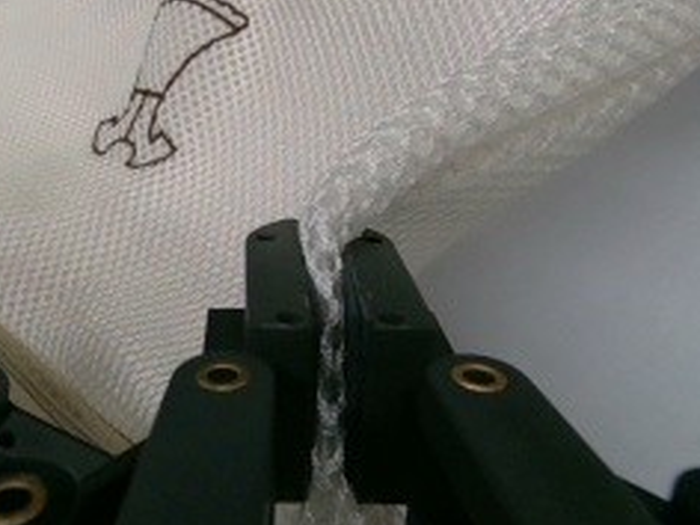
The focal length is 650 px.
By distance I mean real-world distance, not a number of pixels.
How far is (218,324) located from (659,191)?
0.467 feet

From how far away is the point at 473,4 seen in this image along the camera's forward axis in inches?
7.31

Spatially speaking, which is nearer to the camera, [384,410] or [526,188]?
[384,410]

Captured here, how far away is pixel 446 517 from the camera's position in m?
0.074

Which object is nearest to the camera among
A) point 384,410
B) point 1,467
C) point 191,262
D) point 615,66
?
point 1,467

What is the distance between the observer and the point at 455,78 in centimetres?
12.3

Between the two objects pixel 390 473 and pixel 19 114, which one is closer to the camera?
pixel 390 473

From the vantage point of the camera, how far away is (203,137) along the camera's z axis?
20.8cm

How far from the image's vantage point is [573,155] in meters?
0.155

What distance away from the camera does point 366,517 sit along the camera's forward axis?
9.7 cm

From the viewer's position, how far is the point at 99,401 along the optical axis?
170mm

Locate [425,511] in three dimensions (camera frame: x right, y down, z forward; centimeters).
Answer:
(0.9, 2.9, 7.8)

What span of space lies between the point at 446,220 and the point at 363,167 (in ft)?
0.155

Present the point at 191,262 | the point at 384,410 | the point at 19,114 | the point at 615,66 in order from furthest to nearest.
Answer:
the point at 19,114 → the point at 191,262 → the point at 615,66 → the point at 384,410

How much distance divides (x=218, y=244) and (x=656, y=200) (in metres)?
0.122

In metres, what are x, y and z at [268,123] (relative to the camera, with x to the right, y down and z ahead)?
(-0.026, -0.044, 0.202)

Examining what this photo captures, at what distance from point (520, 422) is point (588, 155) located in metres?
0.149

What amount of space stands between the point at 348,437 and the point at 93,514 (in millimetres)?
37

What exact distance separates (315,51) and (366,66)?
19mm

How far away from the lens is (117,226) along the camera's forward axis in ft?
0.656

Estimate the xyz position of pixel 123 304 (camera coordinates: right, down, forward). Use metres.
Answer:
(-0.068, 0.013, 0.185)

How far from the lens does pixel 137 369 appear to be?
17.3 cm

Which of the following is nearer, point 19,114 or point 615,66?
point 615,66
